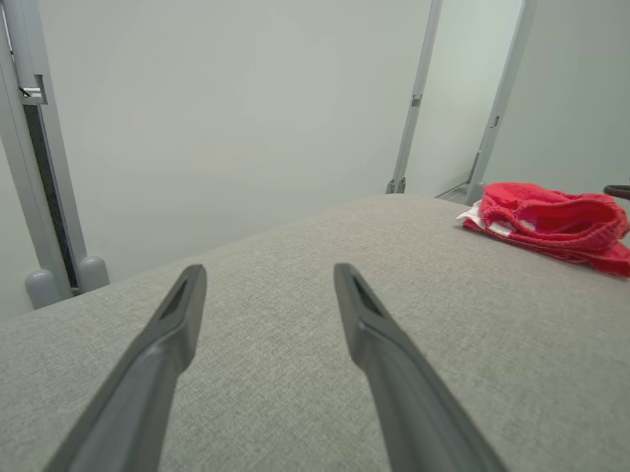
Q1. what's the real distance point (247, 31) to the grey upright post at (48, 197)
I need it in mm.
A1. 429 mm

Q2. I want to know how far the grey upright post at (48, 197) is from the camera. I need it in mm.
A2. 421 mm

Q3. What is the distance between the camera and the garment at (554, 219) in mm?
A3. 346 mm

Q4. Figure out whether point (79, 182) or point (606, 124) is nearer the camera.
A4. point (79, 182)

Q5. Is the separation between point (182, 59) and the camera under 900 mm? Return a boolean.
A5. true

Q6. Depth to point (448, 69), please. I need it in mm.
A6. 1167 mm

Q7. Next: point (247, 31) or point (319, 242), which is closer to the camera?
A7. point (319, 242)

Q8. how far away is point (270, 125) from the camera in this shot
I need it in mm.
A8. 683 mm

